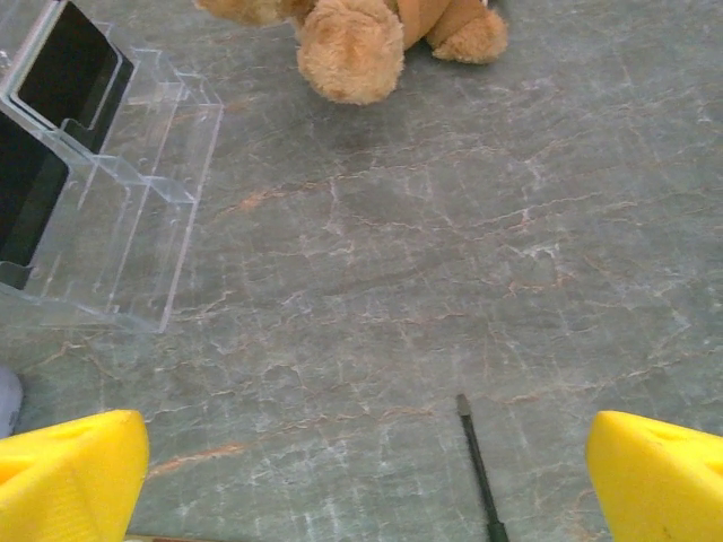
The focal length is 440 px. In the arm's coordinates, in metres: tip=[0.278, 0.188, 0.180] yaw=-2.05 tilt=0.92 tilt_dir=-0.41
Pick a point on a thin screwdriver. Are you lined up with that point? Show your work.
Thin screwdriver: at (495, 522)
Spot straight below the gripper: (393, 467)
Offset right in the picture ≈ 0.052 m
Offset up in the picture ≈ -0.026 m
Picture right, in the arm's axes = (cos(yaw), sin(yaw)) = (cos(-2.05), sin(-2.05)) = (-0.461, -0.887)
Picture up, in the arm's axes = (-sin(yaw), cos(yaw)) = (0.887, -0.461)
Move = offset right × picture right + offset up × picture up = 0.052 × (-0.461, -0.887) + (-0.026) × (0.887, -0.461) = (-0.047, -0.034) m
Goal = tip + move = (0.278, 0.188) + (-0.047, -0.034) = (0.231, 0.154) m
Length of the move = √((-0.047)² + (-0.034)²) = 0.058 m
Lined up (within 0.02 m)? 0.058 ≥ 0.02, so no
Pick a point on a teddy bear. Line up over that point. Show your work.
Teddy bear: at (355, 42)
Spot straight below the gripper: (393, 467)
Offset right in the picture ≈ -0.012 m
Offset up in the picture ≈ 0.212 m
Picture right, in the arm's axes = (cos(yaw), sin(yaw)) = (cos(-2.05), sin(-2.05)) = (-0.461, -0.887)
Picture up, in the arm's axes = (-sin(yaw), cos(yaw)) = (0.887, -0.461)
Move = offset right × picture right + offset up × picture up = -0.012 × (-0.461, -0.887) + 0.212 × (0.887, -0.461) = (0.194, -0.087) m
Goal = tip + move = (0.278, 0.188) + (0.194, -0.087) = (0.472, 0.101) m
Length of the move = √(0.194² + (-0.087)²) = 0.213 m
Lined up before moving (within 0.02 m)? 0.213 ≥ 0.02, so no
